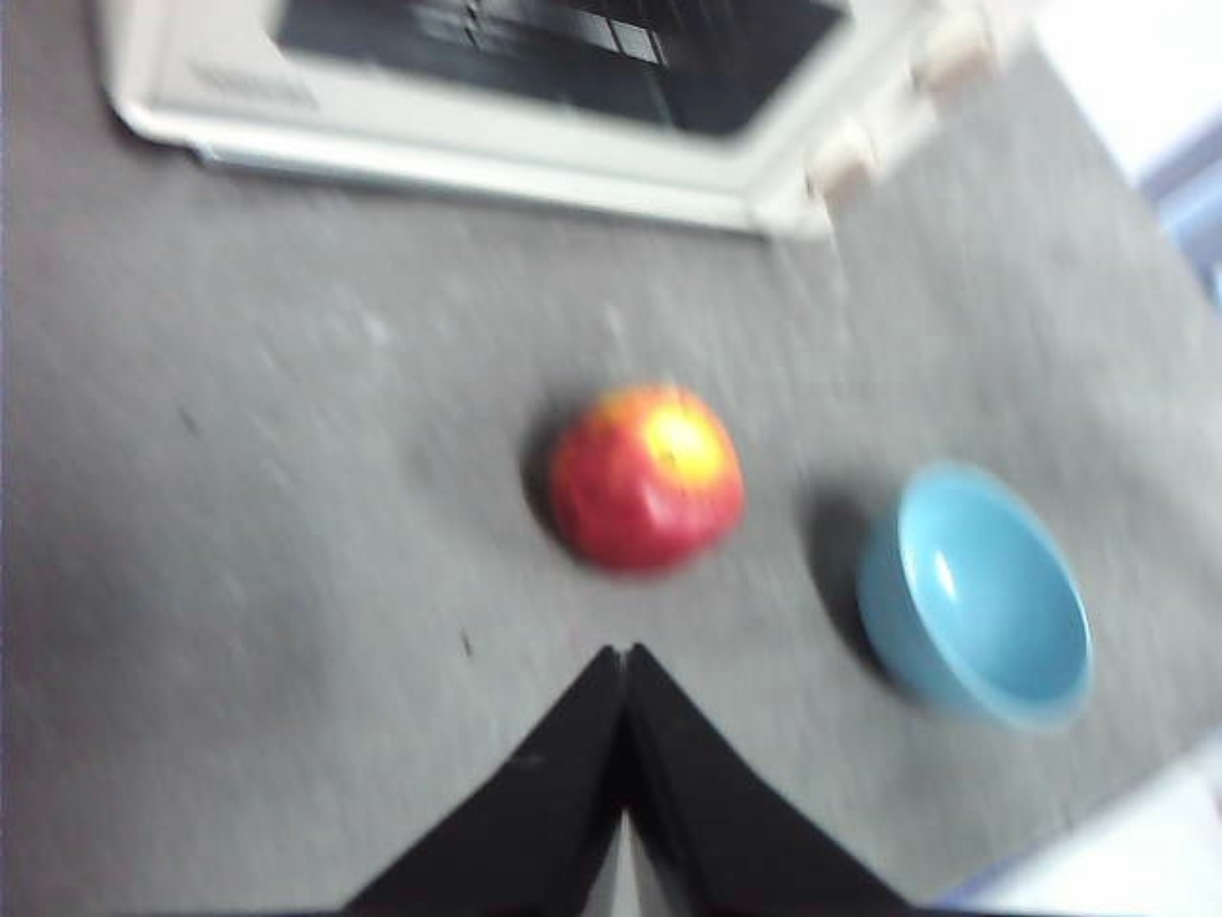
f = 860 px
Query: open gripper how much for the apple seen at (648,476)?
[1] 8 cm
[2] 16 cm
[3] 70 cm
[4] 34 cm
Result: [1] 8 cm
Query: In this picture, how far from the camera is the apple seen at (648,476)?
[1] 32 cm
[2] 18 cm
Result: [1] 32 cm
